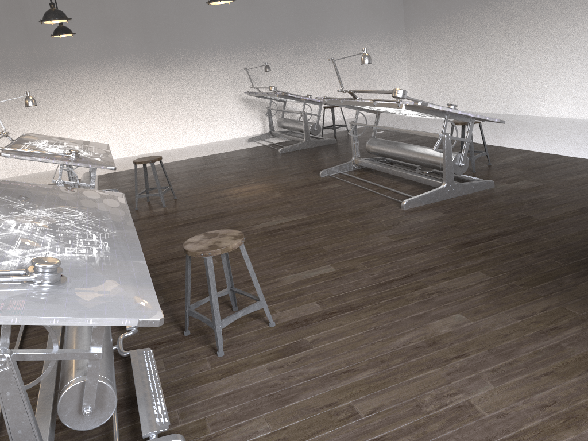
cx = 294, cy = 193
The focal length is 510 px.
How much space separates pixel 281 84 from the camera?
10362mm

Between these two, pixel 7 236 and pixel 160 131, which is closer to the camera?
pixel 7 236

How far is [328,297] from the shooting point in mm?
2958

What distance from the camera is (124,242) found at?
2324 millimetres

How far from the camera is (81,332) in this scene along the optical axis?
2131mm

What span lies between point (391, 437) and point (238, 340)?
101 centimetres

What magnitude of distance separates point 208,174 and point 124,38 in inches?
152

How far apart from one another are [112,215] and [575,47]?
7208 millimetres

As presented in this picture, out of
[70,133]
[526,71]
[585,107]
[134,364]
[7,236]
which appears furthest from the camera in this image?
[70,133]

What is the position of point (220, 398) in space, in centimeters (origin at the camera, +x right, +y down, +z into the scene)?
(-32, 87, 217)

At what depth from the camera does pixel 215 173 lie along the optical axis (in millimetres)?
6970

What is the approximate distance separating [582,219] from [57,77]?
8.39 metres

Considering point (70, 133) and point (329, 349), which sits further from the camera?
point (70, 133)

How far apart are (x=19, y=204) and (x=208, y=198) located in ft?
9.80

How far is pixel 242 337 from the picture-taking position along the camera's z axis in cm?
264

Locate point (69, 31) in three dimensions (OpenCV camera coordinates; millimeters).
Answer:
(-2855, -2063, 6475)

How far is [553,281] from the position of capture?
2.81 m

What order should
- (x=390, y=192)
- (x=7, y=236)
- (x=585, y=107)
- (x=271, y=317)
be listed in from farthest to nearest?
(x=585, y=107) > (x=390, y=192) > (x=271, y=317) > (x=7, y=236)

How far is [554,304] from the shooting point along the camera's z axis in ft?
8.44

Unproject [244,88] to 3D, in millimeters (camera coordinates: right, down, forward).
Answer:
(-976, -2091, 10107)

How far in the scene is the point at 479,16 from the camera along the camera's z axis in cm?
900

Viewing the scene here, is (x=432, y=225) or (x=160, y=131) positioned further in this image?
(x=160, y=131)

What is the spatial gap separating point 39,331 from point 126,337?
602 mm
